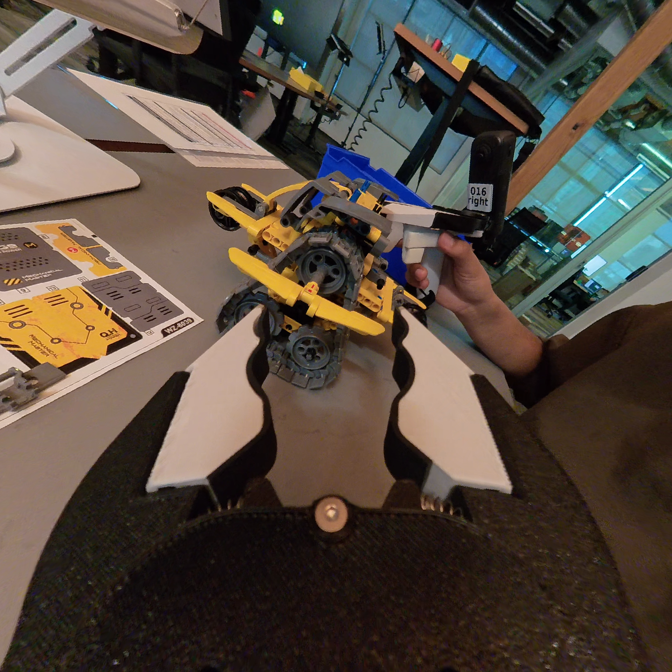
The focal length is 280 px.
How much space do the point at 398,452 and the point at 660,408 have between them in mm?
325

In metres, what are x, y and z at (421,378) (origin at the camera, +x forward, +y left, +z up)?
(0.089, -0.027, -0.013)

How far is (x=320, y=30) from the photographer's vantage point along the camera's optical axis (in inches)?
173.32

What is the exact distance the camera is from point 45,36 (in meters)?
0.209

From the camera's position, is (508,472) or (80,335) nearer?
(508,472)

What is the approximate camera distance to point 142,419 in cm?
7.5

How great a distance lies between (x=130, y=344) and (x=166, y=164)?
29.2 cm

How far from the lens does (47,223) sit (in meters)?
0.201

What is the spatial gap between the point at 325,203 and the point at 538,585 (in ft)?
0.535

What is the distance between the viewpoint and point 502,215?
341 millimetres

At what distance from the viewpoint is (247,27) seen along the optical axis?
155.4cm

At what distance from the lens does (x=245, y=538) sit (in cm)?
4.9

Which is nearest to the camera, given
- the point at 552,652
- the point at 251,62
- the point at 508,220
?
the point at 552,652

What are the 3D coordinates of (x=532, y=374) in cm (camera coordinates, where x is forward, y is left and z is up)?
(44.7, -31.2, -6.1)

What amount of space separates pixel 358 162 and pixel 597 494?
603mm

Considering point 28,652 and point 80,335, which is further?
point 80,335

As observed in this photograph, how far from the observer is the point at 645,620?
184mm

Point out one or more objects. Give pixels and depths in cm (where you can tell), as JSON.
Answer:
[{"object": "yellow-and-grey tracked model", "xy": [313, 276], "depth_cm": 17.0}, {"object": "sticker sheet", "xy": [72, 309], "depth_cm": 17.0}, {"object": "blue bin", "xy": [349, 174]}]
